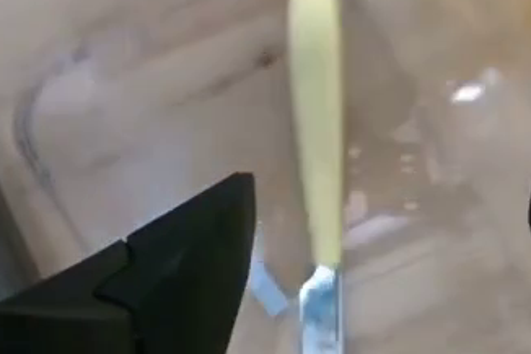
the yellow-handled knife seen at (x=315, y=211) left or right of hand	left
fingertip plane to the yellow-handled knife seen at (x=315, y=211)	9.1 centimeters
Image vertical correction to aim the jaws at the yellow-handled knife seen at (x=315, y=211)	down
